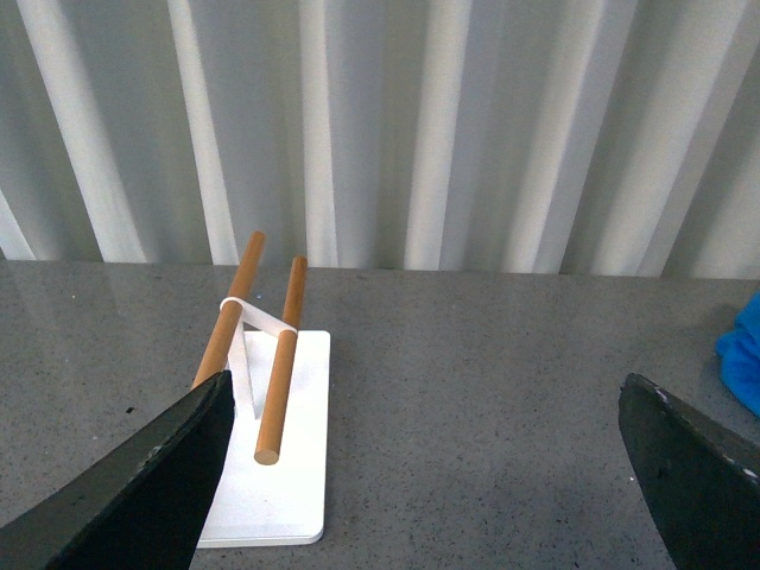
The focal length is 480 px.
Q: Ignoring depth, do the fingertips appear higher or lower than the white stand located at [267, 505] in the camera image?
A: higher
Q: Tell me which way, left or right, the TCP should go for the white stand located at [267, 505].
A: left
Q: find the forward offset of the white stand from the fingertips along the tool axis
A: 6.3 inches
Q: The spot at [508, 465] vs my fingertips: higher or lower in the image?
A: lower
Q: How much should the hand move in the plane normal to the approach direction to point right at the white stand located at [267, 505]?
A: 3.8 inches to the left, 10.2 inches down
